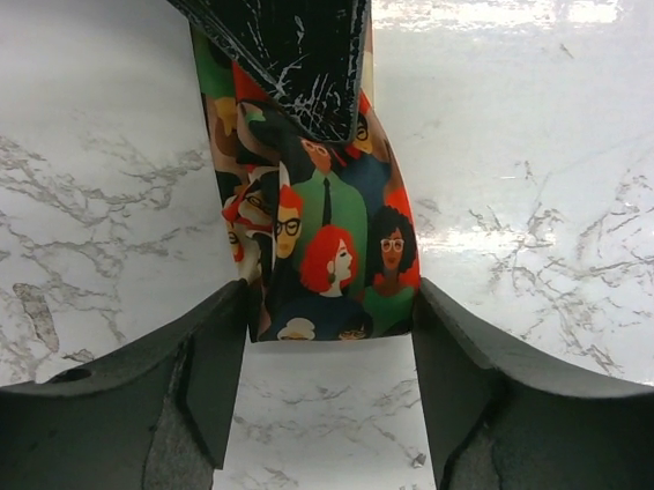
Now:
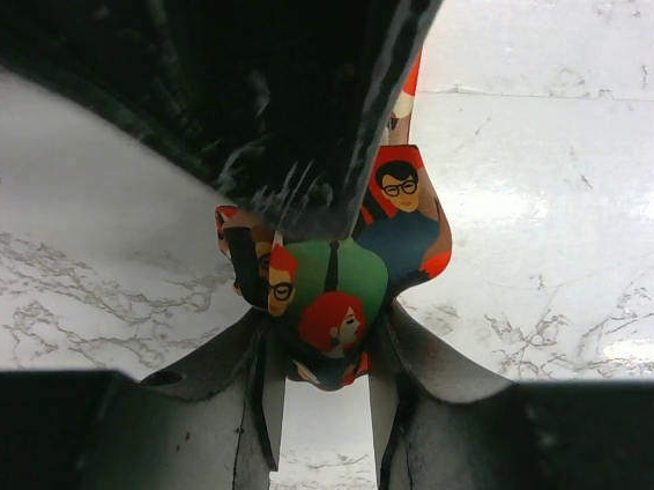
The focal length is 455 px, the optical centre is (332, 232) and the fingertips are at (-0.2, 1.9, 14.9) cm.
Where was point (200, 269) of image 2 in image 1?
[159, 159]
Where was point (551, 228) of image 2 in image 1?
[533, 105]
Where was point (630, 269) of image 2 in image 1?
[625, 154]
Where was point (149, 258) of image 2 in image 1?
[106, 146]
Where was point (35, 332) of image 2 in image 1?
out of view
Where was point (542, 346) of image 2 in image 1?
[536, 247]
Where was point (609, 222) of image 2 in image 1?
[595, 98]
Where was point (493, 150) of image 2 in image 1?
[463, 16]
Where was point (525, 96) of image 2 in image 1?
out of view
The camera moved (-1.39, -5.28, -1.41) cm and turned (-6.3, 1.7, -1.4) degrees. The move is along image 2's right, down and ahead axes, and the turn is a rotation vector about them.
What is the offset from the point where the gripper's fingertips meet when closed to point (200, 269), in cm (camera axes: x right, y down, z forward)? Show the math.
In image 1: (159, 159)
Lens distortion: small
Corrected for the turn = (159, 159) rotated by (6.3, -1.7, 1.4) degrees = (141, 101)
Shift in y = 101 - 269 = -168 px
Pixels from centre = 101 - 232 = -131 px
Depth = (focal length * move down - pixels from centre * move ahead) / shift = (455 * (-5.28) - (-131) * (-1.41)) / (-168) = (-2402.4 - 184.71) / (-168) = -2587.11 / (-168) = 15.4 cm
Right of the camera = (x - centre x) * depth / focal length = (200 - 332) * 15.4 / 455 = -4.5 cm
Down from the camera = (y - centre y) * depth / focal length = (269 - 232) * 15.4 / 455 = 1.3 cm
From the fingertips = (right, down, depth) - fingertips = (-4.5, 1.3, 15.4) - (-0.2, 1.9, 14.9) = (-4.3, -0.6, 0.5) cm
Between the fingers? maybe
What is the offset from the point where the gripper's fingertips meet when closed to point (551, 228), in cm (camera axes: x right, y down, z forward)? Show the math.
In image 1: (533, 105)
Lens distortion: small
Corrected for the turn = (533, 105) rotated by (6.3, -1.7, 1.4) degrees = (528, 56)
Shift in y = 56 - 228 = -172 px
Pixels from centre = 56 - 232 = -176 px
Depth = (focal length * move down - pixels from centre * move ahead) / shift = (455 * (-5.28) - (-176) * (-1.41)) / (-172) = (-2402.4 - 248.16) / (-172) = -2650.56 / (-172) = 15.4 cm
Right of the camera = (x - centre x) * depth / focal length = (551 - 332) * 15.4 / 455 = 7.4 cm
Down from the camera = (y - centre y) * depth / focal length = (228 - 232) * 15.4 / 455 = -0.1 cm
From the fingertips = (right, down, depth) - fingertips = (7.4, -0.1, 15.4) - (-0.2, 1.9, 14.9) = (7.6, -2.0, 0.5) cm
Between the fingers? no
